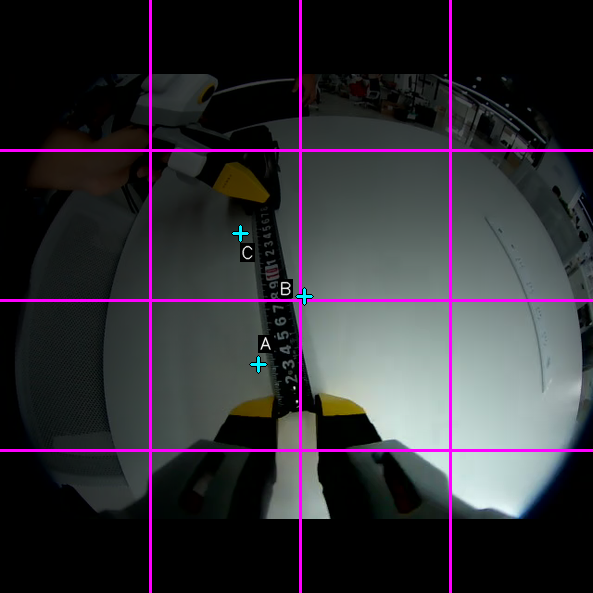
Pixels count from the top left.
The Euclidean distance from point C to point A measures 5 inches.
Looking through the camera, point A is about 5 inches away.
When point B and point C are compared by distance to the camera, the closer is point B.
